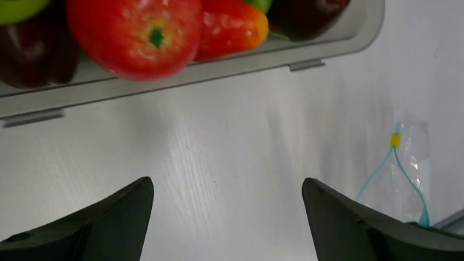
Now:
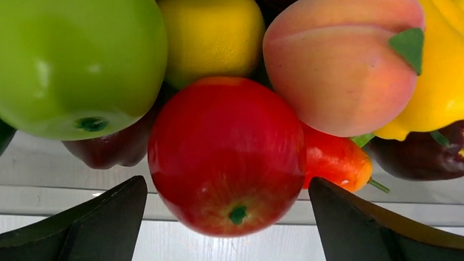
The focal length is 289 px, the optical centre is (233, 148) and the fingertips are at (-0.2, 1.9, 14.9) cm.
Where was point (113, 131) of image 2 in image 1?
[29, 13]
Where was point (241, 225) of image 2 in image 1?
[163, 49]
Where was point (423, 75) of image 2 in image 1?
out of view
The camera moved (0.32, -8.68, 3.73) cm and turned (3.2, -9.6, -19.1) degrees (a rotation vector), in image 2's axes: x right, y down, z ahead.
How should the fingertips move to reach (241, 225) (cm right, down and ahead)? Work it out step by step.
Same point in image 1: (163, 49)
Lens distortion: small
Corrected for the turn = (163, 49) rotated by (-3.2, 9.6, 19.1) degrees = (245, 59)
Shift in y = 59 − 225 = -166 px
Pixels from centre = 59 − 148 = -89 px
Depth = (focal length × move down − pixels from centre × move ahead) / shift = (289 × (-8.68) − (-89) × 3.73) / (-166) = (-2508.52 − (-331.97)) / (-166) = -2176.55 / (-166) = 13.1 cm
Right of the camera = (x − centre x) × depth / focal length = (241 − 233) × 13.1 / 289 = 0.4 cm
Down from the camera = (y − centre y) × depth / focal length = (225 − 148) × 13.1 / 289 = 3.5 cm
From the fingertips = (right, down, depth) − fingertips = (0.4, 3.5, 13.1) − (-0.2, 1.9, 14.9) = (0.6, 1.6, -1.8) cm
Between the fingers? yes
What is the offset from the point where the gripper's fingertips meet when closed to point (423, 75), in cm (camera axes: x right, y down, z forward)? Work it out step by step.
Same point in image 1: out of view, so can't triangulate
Estimated depth ≈ 16.0 cm
Right of the camera ≈ 10.7 cm
Down from the camera ≈ -4.1 cm
From the fingertips = (right, down, depth) − fingertips = (10.7, -4.1, 16.0) − (-0.2, 1.9, 14.9) = (10.9, -6.0, 1.1) cm
Between the fingers? no
